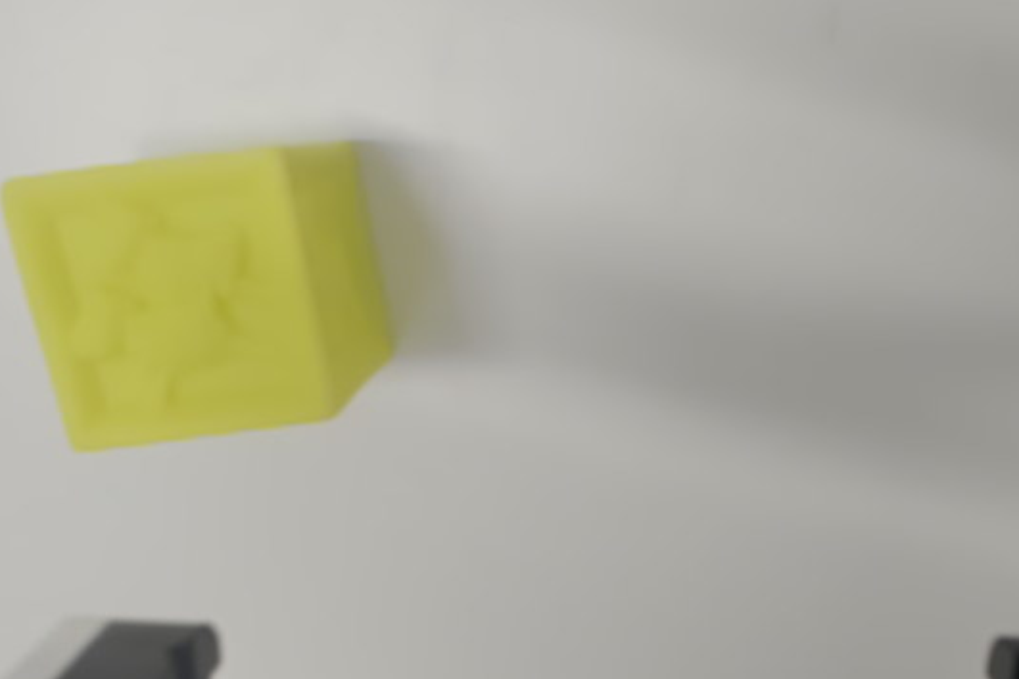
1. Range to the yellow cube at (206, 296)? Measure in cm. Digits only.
18.9
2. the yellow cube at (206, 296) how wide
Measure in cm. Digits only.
7.1
